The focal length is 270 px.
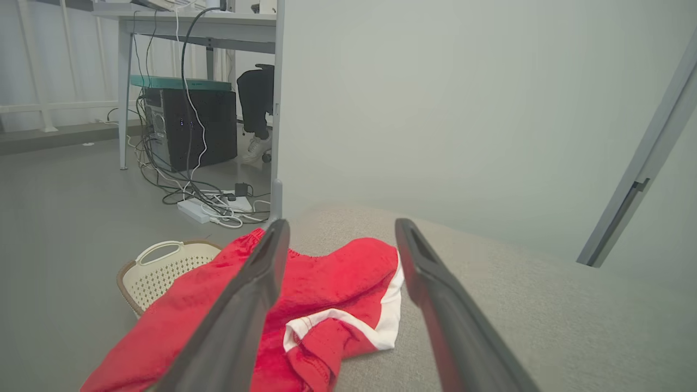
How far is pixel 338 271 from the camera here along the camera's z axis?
29.9 cm

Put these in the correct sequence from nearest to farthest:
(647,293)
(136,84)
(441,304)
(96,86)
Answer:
(441,304)
(647,293)
(136,84)
(96,86)

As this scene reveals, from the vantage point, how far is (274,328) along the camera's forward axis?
24.1 centimetres

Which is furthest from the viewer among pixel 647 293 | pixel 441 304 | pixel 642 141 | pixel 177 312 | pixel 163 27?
pixel 163 27

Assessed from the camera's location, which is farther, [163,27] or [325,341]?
[163,27]

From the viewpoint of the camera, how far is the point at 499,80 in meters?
0.669

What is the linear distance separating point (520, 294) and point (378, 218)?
255 millimetres

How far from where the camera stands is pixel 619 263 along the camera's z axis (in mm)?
698

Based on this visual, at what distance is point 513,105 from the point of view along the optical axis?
2.211 ft

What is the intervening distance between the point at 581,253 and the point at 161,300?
94.4cm

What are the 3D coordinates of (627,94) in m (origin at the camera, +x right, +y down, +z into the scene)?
(0.636, -0.224, 0.582)

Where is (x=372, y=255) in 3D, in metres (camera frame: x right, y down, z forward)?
(0.029, 0.074, 0.318)

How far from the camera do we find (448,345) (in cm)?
6.2

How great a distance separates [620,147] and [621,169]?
53mm

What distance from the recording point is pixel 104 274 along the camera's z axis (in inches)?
31.95

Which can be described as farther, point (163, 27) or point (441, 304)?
point (163, 27)

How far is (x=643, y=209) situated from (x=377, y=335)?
816 mm

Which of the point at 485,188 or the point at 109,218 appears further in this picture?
the point at 109,218

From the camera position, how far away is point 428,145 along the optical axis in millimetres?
781

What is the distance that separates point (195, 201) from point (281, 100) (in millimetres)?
744

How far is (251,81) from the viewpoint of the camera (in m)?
1.548

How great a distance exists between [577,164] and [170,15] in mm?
1413

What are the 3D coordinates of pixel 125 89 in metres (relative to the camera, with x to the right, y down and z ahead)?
(-1.117, -0.519, 1.319)
